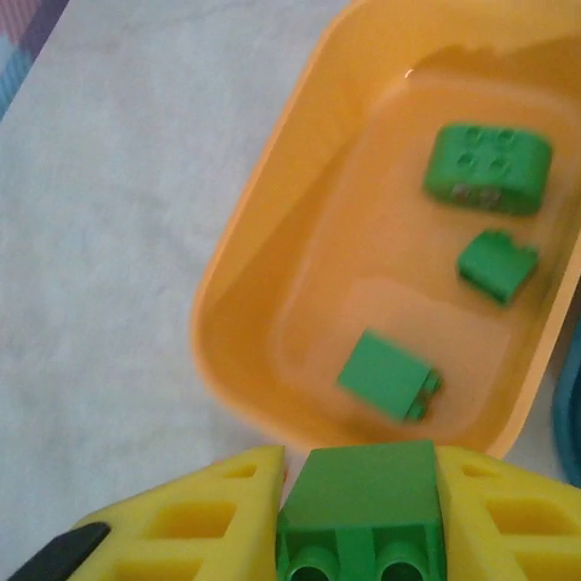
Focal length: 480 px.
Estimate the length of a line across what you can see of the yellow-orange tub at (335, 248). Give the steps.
Real span ≈ 16.1 cm
Opposite edges: (264, 152), (580, 272)
Span in the image = √((580 − 264)² + (272 − 152)²) = 338 px
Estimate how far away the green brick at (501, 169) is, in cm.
24.2
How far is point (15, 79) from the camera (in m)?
0.485
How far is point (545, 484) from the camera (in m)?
0.072
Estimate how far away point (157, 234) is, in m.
0.341
